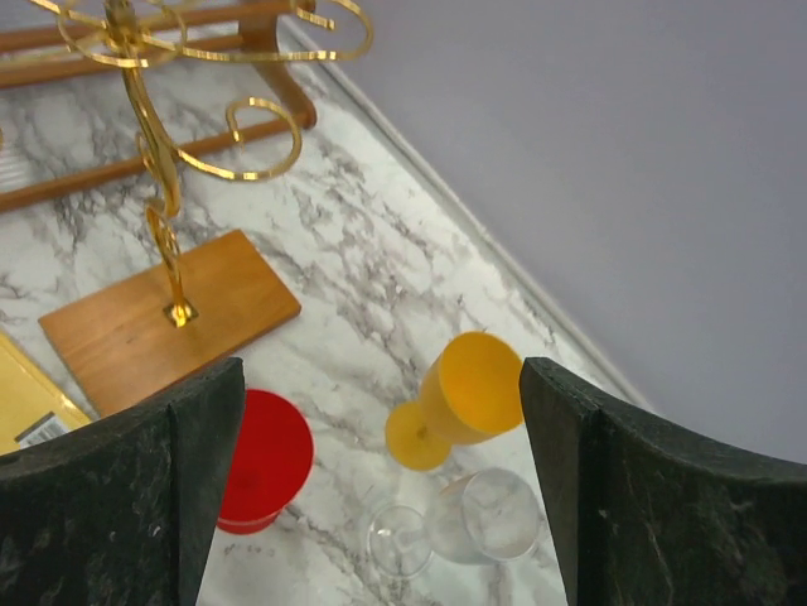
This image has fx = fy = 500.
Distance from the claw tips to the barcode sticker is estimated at 407 millimetres.
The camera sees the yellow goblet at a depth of 444 millimetres.
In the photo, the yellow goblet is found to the right of the gripper.
